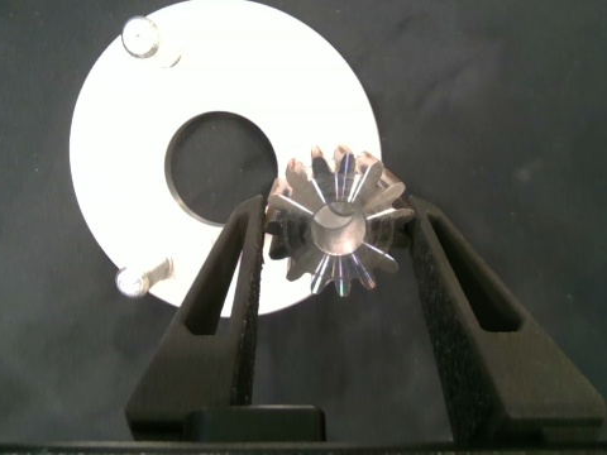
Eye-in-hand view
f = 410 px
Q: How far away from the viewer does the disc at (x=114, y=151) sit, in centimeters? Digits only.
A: 18.2
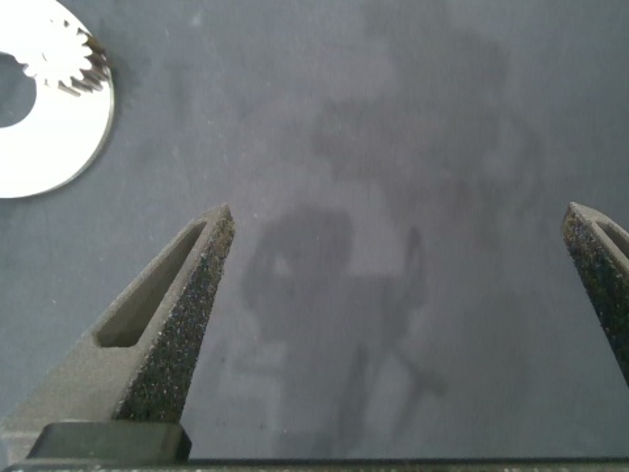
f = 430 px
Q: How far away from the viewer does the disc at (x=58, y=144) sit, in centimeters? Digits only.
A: 30.4
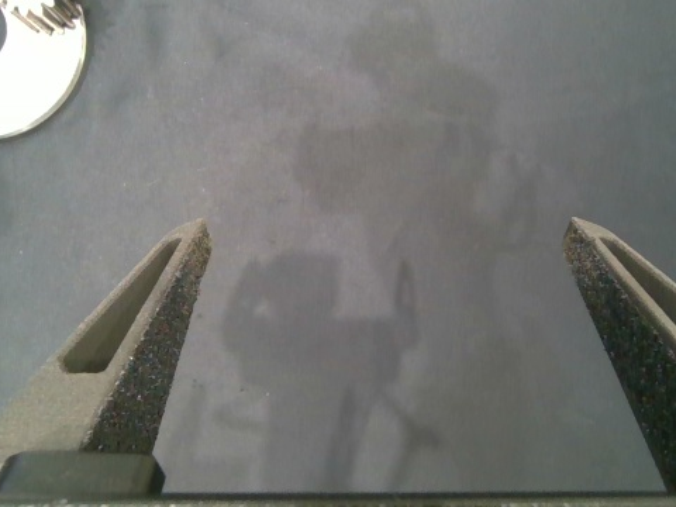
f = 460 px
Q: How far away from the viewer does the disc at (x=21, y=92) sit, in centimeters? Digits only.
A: 29.5
